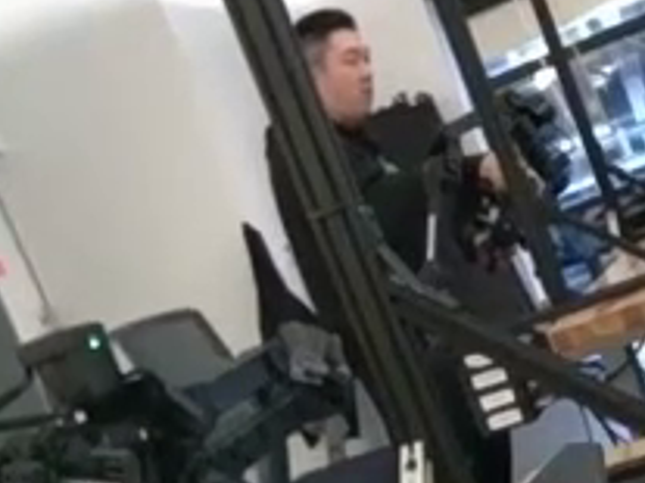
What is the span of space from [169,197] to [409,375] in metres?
3.98

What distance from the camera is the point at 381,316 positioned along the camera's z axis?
2.711ft

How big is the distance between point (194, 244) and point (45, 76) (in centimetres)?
101.1

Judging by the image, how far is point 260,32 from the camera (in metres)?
0.84

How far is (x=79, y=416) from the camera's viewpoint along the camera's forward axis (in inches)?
35.48

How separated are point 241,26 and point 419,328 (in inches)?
10.76

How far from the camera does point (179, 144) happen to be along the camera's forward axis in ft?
15.42

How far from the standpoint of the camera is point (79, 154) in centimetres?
490.6

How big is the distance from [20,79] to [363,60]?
109.61 inches

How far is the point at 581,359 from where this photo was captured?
1.88 metres

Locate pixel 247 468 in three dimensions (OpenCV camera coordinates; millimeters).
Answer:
(-67, 216, 997)

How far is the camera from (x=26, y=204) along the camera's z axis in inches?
198.11

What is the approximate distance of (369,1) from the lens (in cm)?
461.3

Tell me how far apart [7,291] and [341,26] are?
2779 mm

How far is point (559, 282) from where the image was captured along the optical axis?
221.0cm

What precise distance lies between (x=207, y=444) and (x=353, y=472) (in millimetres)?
1922

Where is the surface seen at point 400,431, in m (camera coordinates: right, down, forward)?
(0.064, 0.155, 0.832)

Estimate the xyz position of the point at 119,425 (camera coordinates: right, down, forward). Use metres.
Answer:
(-0.164, 0.157, 0.917)
